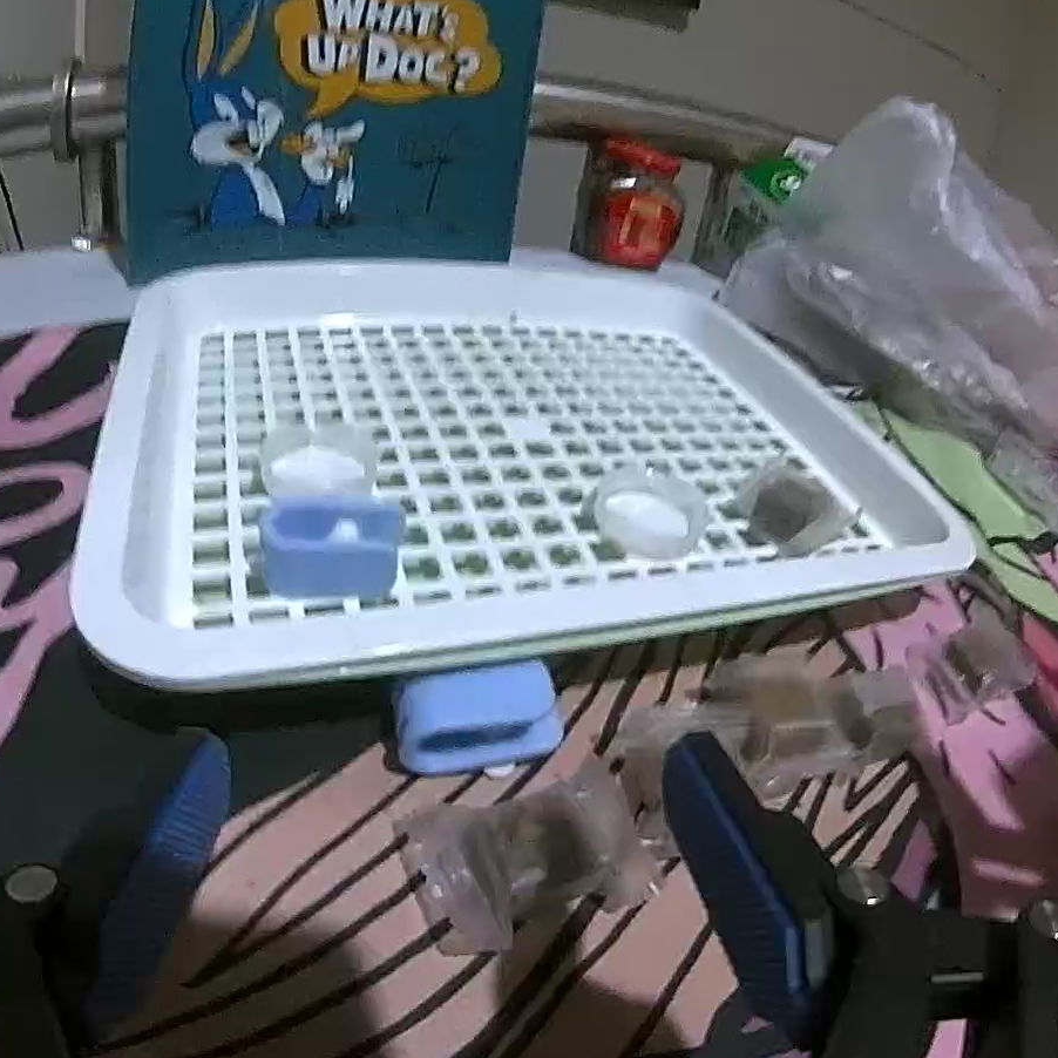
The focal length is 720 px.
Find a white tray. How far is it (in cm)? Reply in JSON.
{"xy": [497, 387], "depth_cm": 31.8}
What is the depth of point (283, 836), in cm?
15.9
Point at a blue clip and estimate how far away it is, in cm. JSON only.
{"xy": [458, 720], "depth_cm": 16.4}
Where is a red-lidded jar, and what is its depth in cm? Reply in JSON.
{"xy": [628, 223], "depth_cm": 51.4}
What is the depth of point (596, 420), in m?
0.306
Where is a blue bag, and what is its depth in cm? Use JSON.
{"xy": [334, 43], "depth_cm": 36.3}
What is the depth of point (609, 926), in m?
0.150
